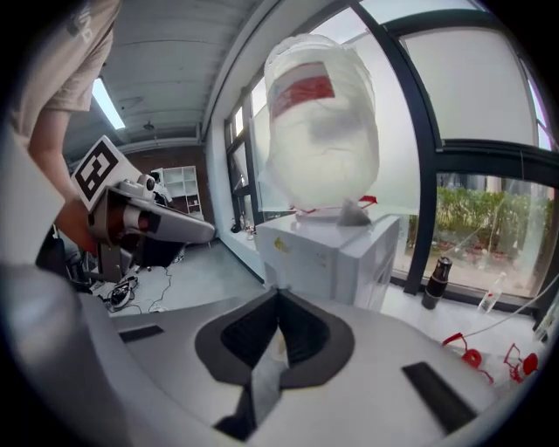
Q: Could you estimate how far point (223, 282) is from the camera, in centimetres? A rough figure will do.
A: 146 centimetres
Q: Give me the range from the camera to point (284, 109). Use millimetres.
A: 208 millimetres
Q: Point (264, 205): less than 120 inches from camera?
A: yep
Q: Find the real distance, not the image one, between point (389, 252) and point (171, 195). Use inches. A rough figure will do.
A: 136 inches
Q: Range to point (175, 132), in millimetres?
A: 2272 millimetres
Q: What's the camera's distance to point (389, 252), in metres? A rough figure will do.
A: 0.24 metres
